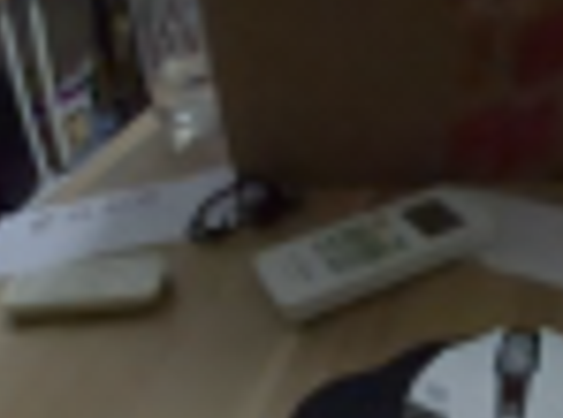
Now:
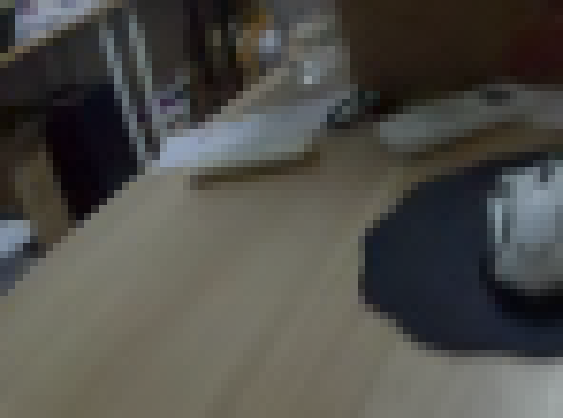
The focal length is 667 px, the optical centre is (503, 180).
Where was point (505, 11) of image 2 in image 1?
[452, 80]
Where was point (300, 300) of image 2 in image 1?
out of view
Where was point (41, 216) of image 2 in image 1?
out of view
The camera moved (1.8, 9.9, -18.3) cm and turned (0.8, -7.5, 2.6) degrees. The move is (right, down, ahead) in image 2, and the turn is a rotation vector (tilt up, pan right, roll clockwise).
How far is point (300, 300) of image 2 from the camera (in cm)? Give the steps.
Same point in image 1: out of view, so can't triangulate
Estimated depth ≈ 36.5 cm
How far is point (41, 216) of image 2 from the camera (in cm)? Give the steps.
Same point in image 1: out of view, so can't triangulate
Estimated depth ≈ 182.2 cm
